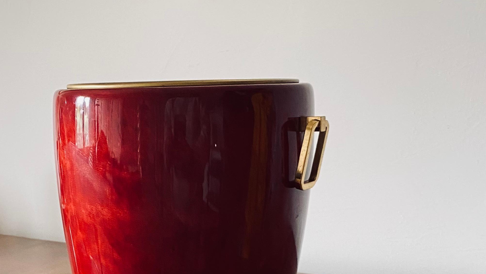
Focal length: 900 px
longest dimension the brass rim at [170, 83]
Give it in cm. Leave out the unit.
17.6
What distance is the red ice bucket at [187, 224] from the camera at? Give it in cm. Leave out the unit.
69.6
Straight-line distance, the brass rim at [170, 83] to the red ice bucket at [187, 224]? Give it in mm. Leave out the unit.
108
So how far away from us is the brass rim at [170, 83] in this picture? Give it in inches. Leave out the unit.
26.9
